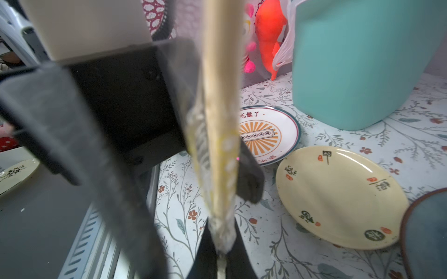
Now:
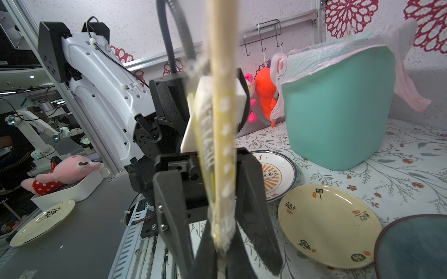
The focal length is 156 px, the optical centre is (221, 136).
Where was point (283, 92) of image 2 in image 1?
[296, 21]
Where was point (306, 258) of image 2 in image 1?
[306, 232]
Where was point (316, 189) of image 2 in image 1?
[323, 151]
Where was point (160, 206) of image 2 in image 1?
moved
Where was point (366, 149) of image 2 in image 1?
[390, 104]
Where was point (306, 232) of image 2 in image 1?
[308, 202]
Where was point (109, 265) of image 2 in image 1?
[74, 232]
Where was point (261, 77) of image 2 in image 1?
[264, 10]
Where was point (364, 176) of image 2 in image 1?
[381, 137]
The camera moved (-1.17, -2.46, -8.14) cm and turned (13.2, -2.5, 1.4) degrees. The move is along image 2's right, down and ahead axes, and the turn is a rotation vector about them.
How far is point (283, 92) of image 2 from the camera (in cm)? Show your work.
Match in image 1: (296, 21)
Lens distortion: small, but non-square pixels can throw off triangulation
Depth ≈ 39.5 cm
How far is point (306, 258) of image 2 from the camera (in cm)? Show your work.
Match in image 1: (306, 232)
Lens distortion: small, but non-square pixels can throw off triangulation
Depth ≈ 24.7 cm
